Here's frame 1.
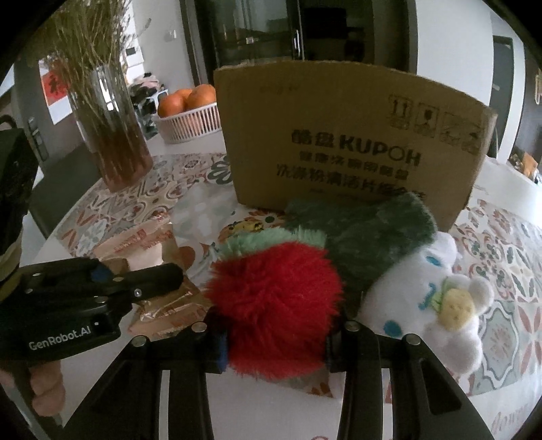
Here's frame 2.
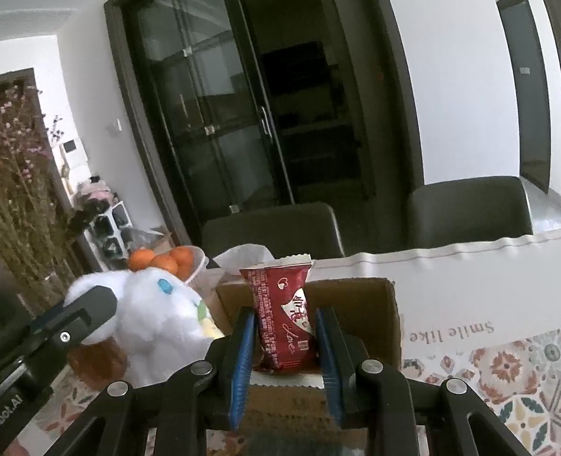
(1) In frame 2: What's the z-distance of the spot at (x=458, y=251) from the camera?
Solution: About 52.7 cm
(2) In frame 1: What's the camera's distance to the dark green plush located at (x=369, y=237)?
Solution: About 12.4 cm
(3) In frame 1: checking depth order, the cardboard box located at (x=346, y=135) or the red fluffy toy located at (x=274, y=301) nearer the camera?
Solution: The red fluffy toy
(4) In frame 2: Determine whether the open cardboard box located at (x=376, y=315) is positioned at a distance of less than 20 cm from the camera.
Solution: No
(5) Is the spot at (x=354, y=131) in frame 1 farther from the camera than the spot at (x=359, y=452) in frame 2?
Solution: No
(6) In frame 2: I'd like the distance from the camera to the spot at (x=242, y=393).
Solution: About 7.7 cm
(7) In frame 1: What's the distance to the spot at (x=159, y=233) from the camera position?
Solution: About 13.2 cm
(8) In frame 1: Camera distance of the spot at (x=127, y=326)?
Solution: About 14.9 cm
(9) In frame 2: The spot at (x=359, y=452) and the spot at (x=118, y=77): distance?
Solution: About 199.2 cm
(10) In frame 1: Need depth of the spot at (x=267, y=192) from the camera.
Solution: About 20.7 cm
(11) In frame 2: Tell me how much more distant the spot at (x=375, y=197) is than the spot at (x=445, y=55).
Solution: About 64.5 cm
